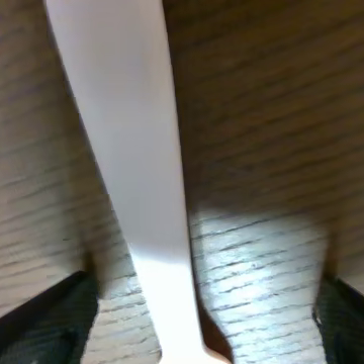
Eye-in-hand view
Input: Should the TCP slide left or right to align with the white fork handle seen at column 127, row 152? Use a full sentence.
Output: To bring the tool in line with the white fork handle seen at column 127, row 152, nudge it left.
